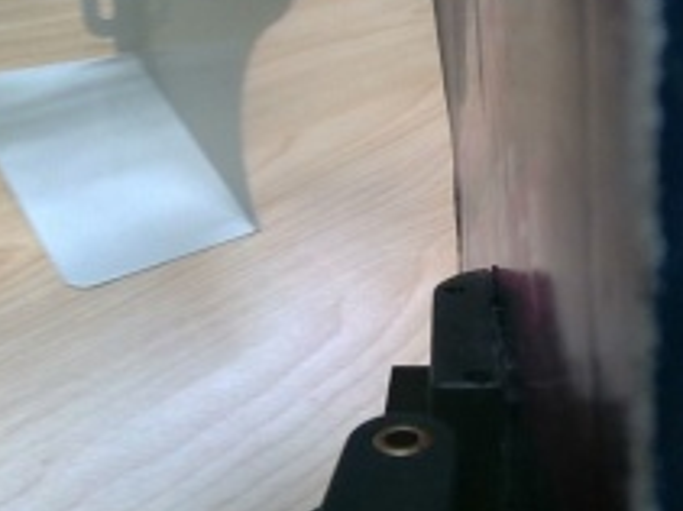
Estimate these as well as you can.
Query: Give me the depth of pixel 205,50.
(A) 323 millimetres
(B) 165 millimetres
Result: (A) 323 millimetres
Query: Give me the depth of pixel 56,438.
(A) 538 millimetres
(B) 1099 millimetres
(C) 263 millimetres
Result: (C) 263 millimetres
Query: Give me the depth of pixel 396,37.
(A) 312 millimetres
(B) 465 millimetres
(C) 209 millimetres
Result: (B) 465 millimetres
Query: Give me the depth of pixel 11,43.
(A) 103 millimetres
(B) 383 millimetres
(C) 198 millimetres
(D) 741 millimetres
Result: (B) 383 millimetres
